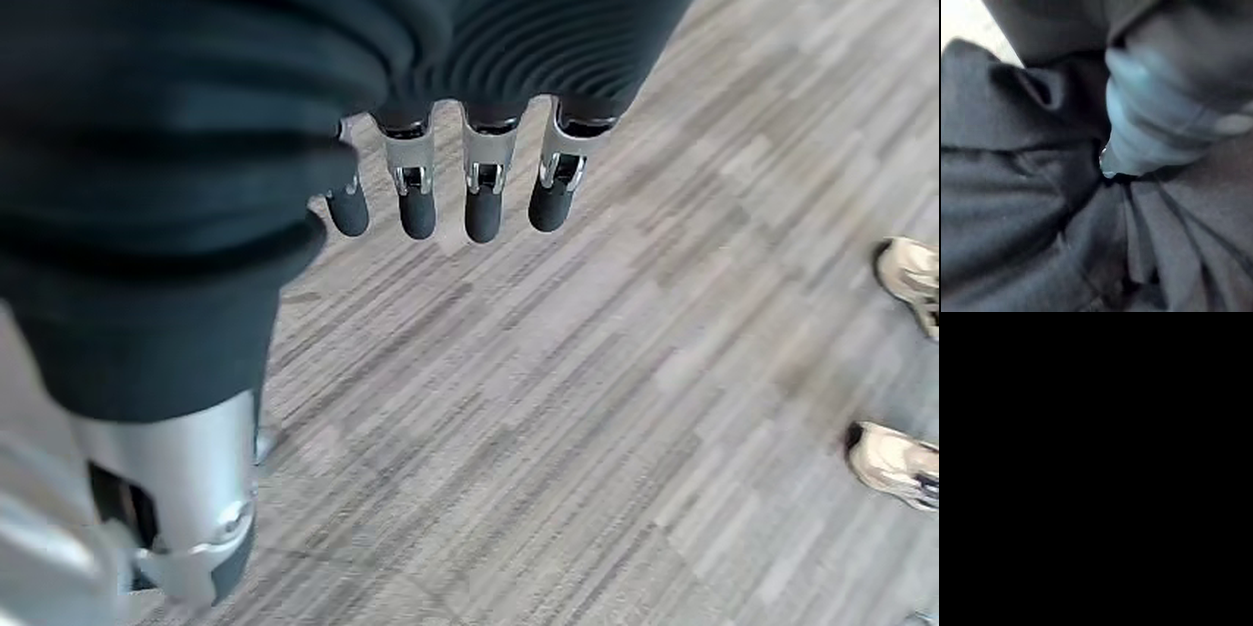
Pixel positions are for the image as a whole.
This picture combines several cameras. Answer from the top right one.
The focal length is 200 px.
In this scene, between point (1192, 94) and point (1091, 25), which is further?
point (1091, 25)

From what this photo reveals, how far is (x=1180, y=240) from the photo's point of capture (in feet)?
0.261

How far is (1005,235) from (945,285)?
0.027 m

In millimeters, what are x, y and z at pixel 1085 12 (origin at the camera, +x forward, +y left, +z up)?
(76, 4, 51)

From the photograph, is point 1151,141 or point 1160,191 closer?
point 1151,141

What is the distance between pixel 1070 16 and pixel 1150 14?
2.8 cm

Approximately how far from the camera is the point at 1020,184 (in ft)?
0.298

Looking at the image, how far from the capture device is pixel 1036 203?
0.283 feet

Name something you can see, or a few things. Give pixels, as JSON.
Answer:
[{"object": "bunched dark cloth", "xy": [1000, 194]}]

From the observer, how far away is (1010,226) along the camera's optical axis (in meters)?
0.084

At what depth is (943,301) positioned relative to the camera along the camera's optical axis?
3.16 inches

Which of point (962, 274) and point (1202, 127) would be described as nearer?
point (1202, 127)

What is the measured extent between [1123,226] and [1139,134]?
0.152 ft

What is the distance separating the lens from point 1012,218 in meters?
0.086

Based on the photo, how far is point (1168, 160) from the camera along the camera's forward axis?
6.4 cm

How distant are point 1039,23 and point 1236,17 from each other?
6.6 centimetres

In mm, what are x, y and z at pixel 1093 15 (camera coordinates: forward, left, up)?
(78, 1, 51)

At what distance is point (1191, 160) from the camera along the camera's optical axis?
0.063 metres
